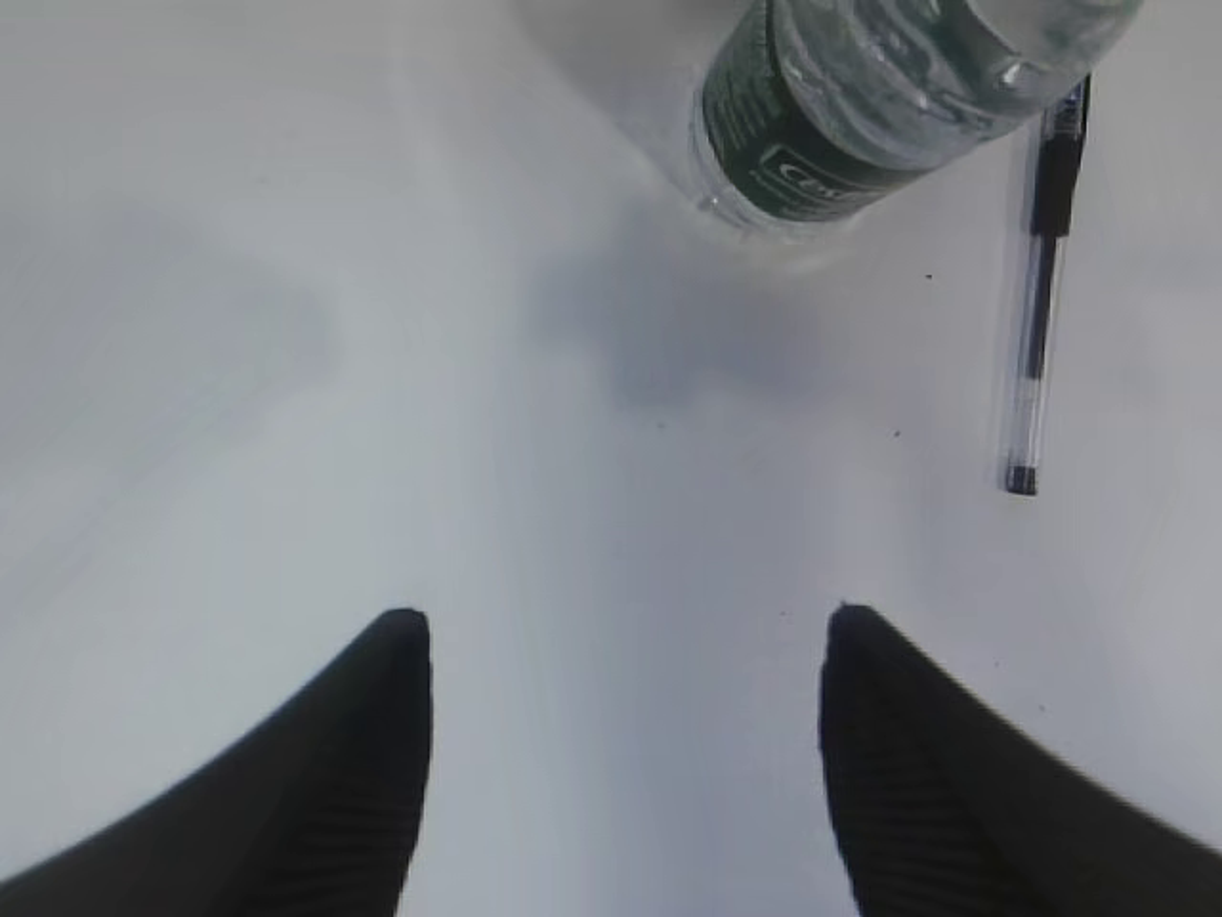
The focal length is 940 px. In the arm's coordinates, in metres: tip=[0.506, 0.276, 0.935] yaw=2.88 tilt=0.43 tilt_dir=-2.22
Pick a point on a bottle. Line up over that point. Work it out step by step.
Bottle: at (833, 100)
Spot straight below the gripper: (527, 548)
Offset right in the image: about 0.054 m
Offset up in the image: about 0.101 m
Image right, in the arm's axes = (cos(yaw), sin(yaw)) = (cos(2.88), sin(2.88)) = (-0.966, 0.259)
Image up, in the arm's axes = (-sin(yaw), cos(yaw)) = (-0.259, -0.966)
Move = offset right * image right + offset up * image up = 0.054 * (-0.966, 0.259) + 0.101 * (-0.259, -0.966) = (-0.078, -0.084) m
Goal = tip + move = (0.506, 0.276) + (-0.078, -0.084) = (0.428, 0.192) m
Distance to move = sqrt((-0.078)^2 + (-0.084)^2) = 0.115 m
Already lined up (within 0.02 m)? 0.115 >= 0.02, so no
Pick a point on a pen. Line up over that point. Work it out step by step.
Pen: at (1062, 144)
Spot straight below the gripper: (527, 548)
Offset right in the image: about 0.170 m
Offset up in the image: about 0.129 m
Image right, in the arm's axes = (cos(yaw), sin(yaw)) = (cos(2.88), sin(2.88)) = (-0.966, 0.259)
Image up, in the arm's axes = (-sin(yaw), cos(yaw)) = (-0.259, -0.966)
Move = offset right * image right + offset up * image up = 0.170 * (-0.966, 0.259) + 0.129 * (-0.259, -0.966) = (-0.198, -0.081) m
Goal = tip + move = (0.506, 0.276) + (-0.198, -0.081) = (0.308, 0.195) m
Distance to move = sqrt((-0.198)^2 + (-0.081)^2) = 0.214 m
Already lined up (within 0.02 m)? 0.214 >= 0.02, so no
